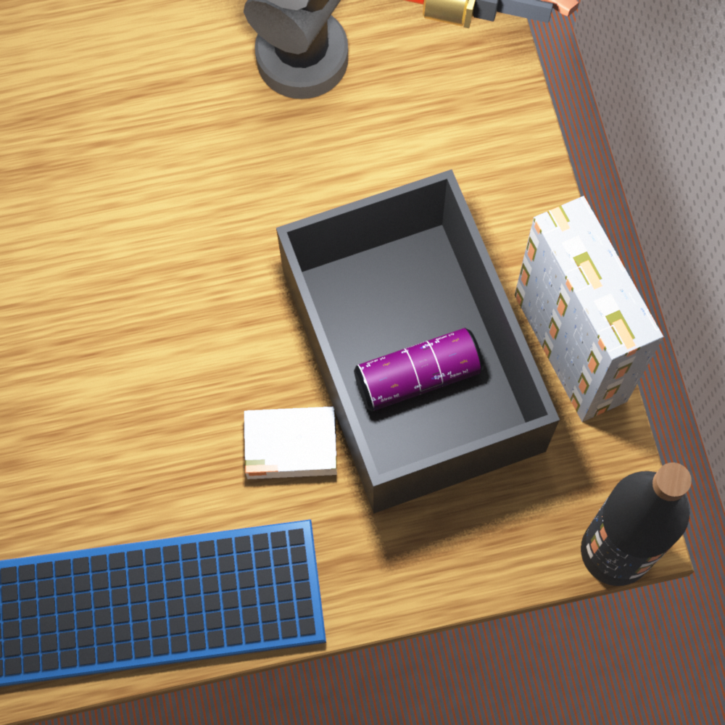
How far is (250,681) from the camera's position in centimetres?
232.3

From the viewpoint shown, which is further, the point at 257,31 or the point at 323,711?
the point at 323,711

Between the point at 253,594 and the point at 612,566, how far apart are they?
37.0cm

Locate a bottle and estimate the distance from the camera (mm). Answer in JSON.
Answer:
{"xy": [637, 525], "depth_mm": 1268}

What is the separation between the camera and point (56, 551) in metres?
1.481

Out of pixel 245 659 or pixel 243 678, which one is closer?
pixel 245 659

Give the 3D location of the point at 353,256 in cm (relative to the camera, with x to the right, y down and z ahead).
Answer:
(-1.0, -12.1, 158.7)

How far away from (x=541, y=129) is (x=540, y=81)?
65 mm

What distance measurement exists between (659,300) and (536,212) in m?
0.990

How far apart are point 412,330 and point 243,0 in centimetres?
47.9

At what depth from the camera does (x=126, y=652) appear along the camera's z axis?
4.685ft

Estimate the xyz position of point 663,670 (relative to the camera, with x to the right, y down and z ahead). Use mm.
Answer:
(503, 515, 2323)

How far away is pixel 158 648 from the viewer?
1.429m

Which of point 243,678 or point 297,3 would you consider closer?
point 297,3

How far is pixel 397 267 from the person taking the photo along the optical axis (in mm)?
1582

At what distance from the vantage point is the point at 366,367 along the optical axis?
1491mm

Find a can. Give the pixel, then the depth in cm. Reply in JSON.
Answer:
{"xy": [418, 369], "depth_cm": 148.7}

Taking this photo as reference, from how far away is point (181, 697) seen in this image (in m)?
2.315

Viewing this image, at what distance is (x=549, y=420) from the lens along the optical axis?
1399mm
